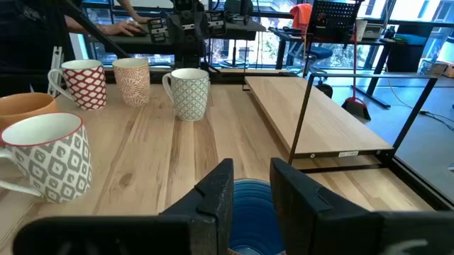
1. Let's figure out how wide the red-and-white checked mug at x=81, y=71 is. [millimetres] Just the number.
120
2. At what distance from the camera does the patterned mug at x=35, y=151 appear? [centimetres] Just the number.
26.2
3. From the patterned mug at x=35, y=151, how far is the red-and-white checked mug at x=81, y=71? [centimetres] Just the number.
29.6
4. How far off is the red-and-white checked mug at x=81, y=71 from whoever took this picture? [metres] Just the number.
0.497
